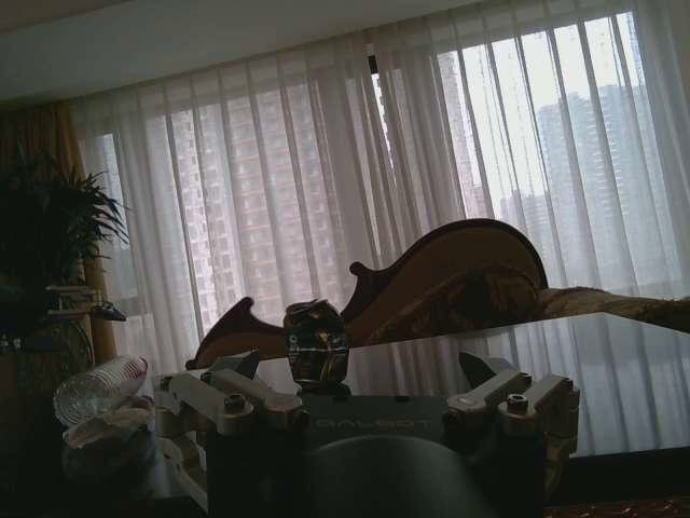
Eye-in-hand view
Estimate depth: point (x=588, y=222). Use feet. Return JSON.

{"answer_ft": 8}

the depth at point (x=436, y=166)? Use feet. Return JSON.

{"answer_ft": 8}

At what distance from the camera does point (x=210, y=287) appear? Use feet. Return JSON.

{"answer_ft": 9}

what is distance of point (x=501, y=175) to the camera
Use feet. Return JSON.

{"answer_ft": 8}

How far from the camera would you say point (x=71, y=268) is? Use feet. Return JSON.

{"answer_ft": 7}

